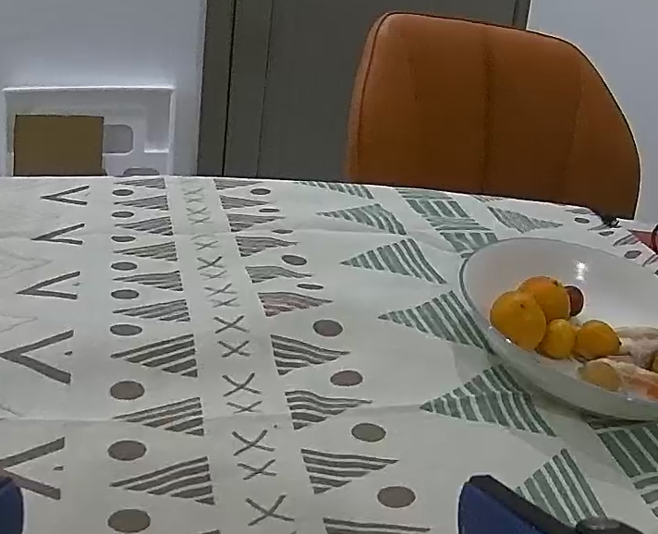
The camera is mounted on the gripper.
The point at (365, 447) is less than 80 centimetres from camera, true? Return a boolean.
True
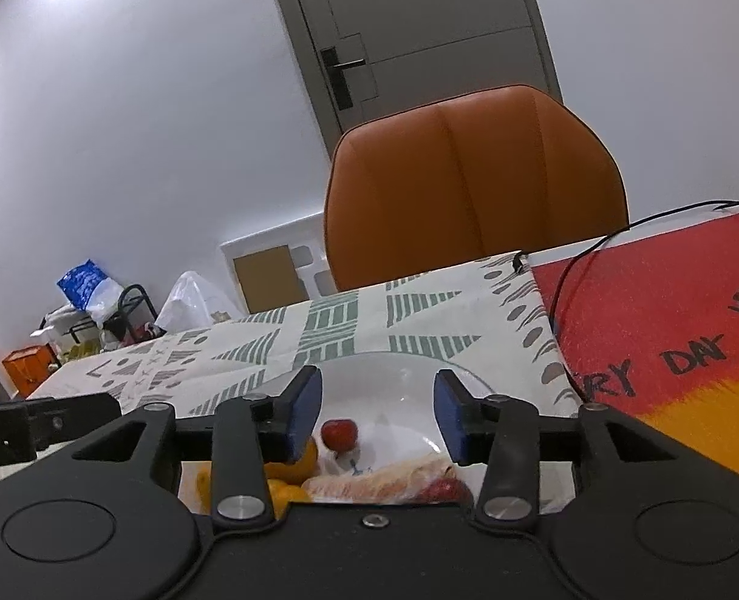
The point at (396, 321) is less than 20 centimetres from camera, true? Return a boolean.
False
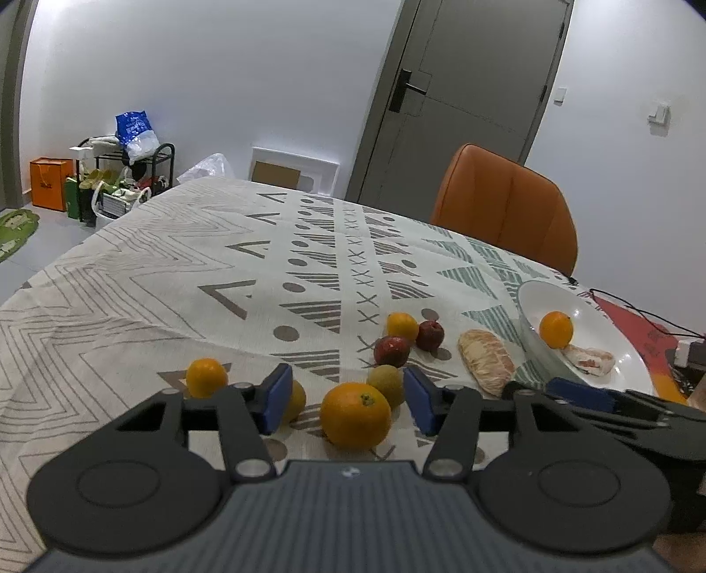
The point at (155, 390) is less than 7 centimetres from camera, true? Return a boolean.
False
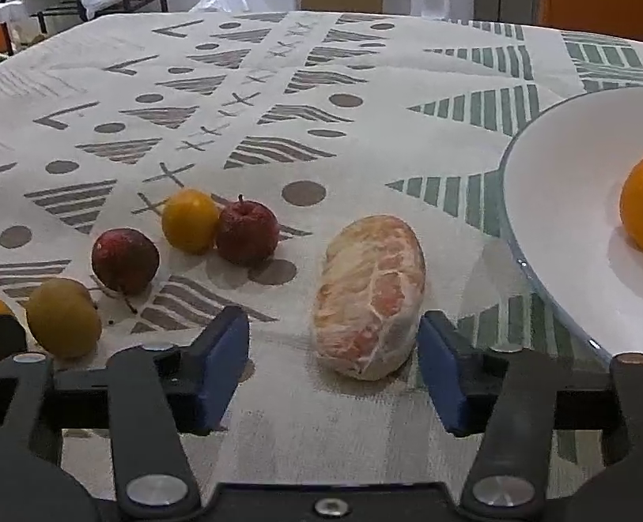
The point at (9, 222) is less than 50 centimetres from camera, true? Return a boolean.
True
